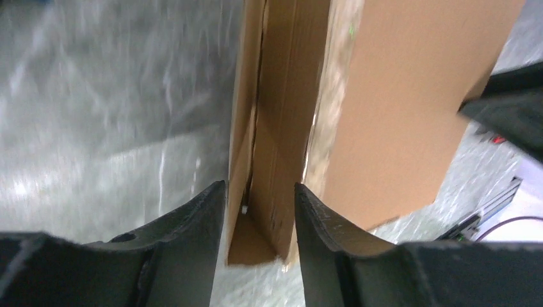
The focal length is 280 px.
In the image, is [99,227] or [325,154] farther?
[99,227]

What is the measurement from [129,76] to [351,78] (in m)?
0.114

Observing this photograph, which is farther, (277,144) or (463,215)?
(463,215)

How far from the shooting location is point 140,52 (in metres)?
0.141

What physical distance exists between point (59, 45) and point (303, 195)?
0.422ft

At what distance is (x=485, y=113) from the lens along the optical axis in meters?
0.211

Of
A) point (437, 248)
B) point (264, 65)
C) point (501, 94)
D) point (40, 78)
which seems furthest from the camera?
point (501, 94)

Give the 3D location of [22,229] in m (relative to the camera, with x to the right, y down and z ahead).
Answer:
(-0.135, 0.040, 0.148)

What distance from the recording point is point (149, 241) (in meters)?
0.071

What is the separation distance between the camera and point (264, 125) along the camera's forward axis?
0.551 feet

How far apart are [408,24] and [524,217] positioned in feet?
2.355

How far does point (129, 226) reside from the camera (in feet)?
0.591

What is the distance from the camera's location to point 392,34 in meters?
0.141

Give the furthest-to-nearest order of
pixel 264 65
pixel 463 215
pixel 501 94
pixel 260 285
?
pixel 463 215 > pixel 260 285 > pixel 501 94 > pixel 264 65

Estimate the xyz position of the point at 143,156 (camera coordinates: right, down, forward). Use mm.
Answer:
(-76, 1, 166)

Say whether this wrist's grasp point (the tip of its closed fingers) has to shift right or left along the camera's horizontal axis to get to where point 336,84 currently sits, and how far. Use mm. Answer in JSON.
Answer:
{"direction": "right", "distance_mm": 37}

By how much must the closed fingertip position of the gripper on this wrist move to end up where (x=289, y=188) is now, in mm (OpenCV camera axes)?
(16, 1, 6)

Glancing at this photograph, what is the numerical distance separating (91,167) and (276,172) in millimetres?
104

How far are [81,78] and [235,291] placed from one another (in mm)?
228

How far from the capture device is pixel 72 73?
130 mm

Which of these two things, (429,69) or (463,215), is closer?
(429,69)

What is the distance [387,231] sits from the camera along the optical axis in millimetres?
395

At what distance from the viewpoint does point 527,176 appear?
0.665 meters

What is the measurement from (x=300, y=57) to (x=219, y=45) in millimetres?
54

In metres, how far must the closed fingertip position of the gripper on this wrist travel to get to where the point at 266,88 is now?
0.058

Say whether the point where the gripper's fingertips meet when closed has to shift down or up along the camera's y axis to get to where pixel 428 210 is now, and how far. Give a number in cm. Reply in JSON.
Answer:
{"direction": "down", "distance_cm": 7.2}

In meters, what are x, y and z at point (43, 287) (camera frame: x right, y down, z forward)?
(-0.028, 0.017, 0.034)
